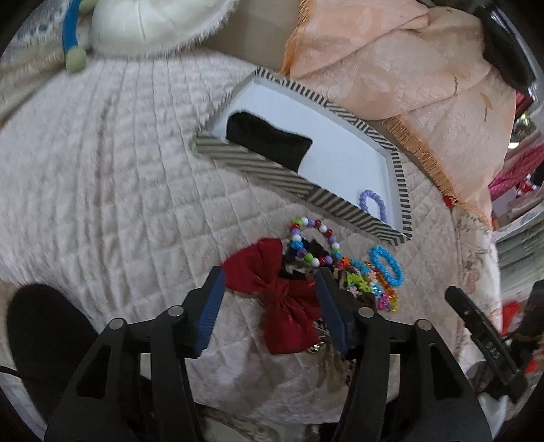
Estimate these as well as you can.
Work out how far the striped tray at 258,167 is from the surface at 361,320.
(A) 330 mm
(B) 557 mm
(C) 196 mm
(C) 196 mm

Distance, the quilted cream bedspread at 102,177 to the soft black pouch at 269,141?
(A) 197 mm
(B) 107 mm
(A) 197 mm

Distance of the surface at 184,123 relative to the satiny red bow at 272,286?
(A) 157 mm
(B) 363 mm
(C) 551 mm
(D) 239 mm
(D) 239 mm

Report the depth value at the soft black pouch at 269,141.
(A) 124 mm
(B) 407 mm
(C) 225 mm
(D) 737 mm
(C) 225 mm

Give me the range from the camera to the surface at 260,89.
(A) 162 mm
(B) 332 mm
(B) 332 mm

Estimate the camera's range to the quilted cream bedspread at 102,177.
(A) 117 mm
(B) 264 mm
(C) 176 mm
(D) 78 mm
(C) 176 mm

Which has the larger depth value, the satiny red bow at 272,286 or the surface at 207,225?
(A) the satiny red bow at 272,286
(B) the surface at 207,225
(B) the surface at 207,225

